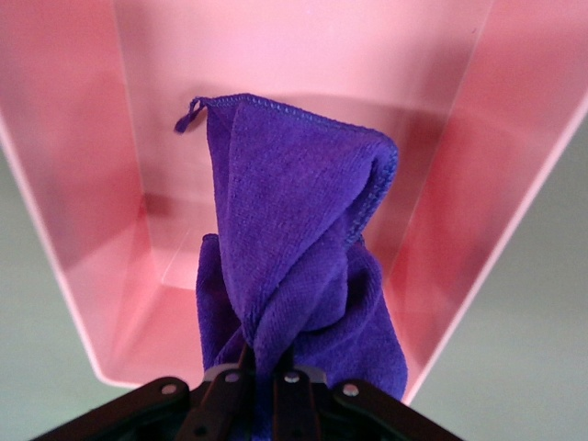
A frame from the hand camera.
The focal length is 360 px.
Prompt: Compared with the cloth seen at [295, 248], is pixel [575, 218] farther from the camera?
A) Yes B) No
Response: A

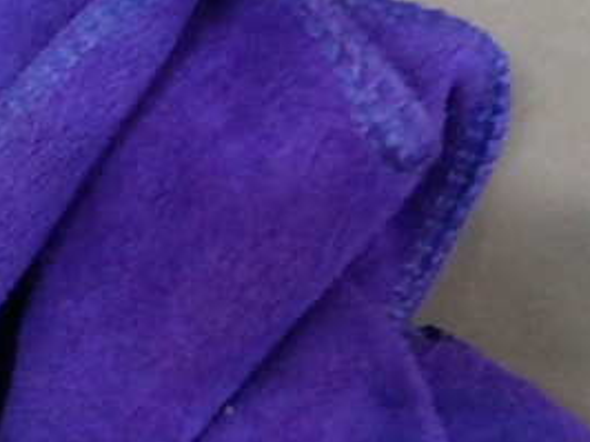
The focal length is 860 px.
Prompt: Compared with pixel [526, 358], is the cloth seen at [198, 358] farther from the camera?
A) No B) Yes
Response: A

